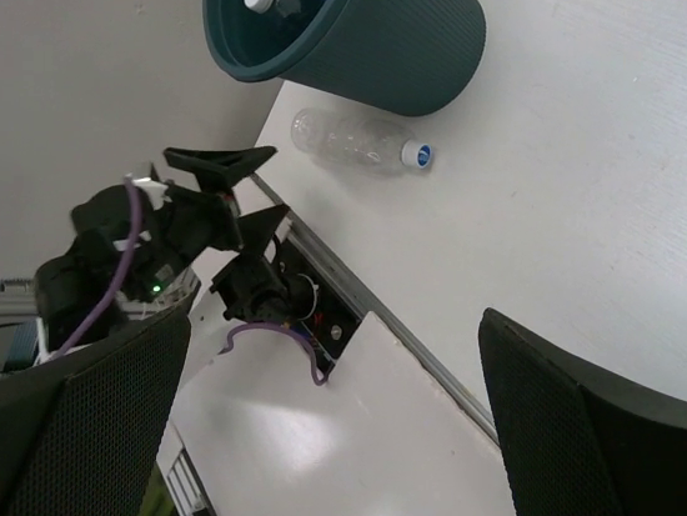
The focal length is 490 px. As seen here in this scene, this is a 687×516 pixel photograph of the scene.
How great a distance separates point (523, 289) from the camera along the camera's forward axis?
1.654ft

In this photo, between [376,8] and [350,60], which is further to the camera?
[350,60]

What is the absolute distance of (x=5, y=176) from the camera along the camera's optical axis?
686 mm

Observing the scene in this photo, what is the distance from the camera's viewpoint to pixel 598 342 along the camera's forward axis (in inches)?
17.78

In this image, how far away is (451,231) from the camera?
0.569 metres

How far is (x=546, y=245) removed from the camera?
19.38 inches

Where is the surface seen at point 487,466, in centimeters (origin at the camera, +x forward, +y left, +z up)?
(51.3, -15.3, -22.2)

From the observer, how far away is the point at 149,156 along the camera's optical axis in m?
0.801

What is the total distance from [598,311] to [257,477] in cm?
57.8

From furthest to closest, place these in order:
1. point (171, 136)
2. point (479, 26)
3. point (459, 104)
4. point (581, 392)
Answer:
1. point (171, 136)
2. point (459, 104)
3. point (479, 26)
4. point (581, 392)

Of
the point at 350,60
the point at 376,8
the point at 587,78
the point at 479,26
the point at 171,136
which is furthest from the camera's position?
the point at 171,136

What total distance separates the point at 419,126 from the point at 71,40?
0.462 m

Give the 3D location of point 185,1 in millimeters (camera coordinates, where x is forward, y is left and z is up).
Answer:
(689, 223, 361)

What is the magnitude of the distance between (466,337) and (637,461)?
0.494 meters

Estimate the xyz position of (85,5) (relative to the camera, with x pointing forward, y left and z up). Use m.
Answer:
(0.620, 0.326, 0.319)

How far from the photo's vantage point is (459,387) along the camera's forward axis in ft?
1.799

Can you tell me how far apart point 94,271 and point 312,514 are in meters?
0.457

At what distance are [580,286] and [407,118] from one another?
0.980ft

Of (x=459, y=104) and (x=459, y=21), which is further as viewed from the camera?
(x=459, y=104)

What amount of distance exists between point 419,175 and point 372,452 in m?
0.355

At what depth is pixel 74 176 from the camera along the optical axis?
744mm

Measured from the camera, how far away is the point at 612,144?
45.6 centimetres

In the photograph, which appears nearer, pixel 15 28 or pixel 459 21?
pixel 459 21
